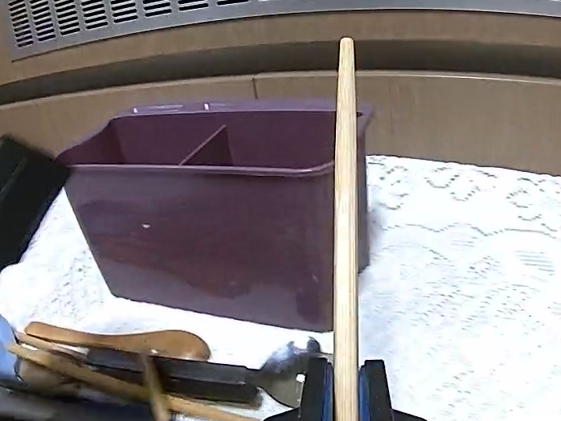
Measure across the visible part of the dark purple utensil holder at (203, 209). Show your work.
Actual size ≈ 13.6 cm
Edge pixels: (195, 310), (197, 104)
Size in the image = √((197 - 195)² + (310 - 104)²) = 206 px
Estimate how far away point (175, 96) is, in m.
0.443
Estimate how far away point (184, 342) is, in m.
0.282
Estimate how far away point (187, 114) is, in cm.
31.5
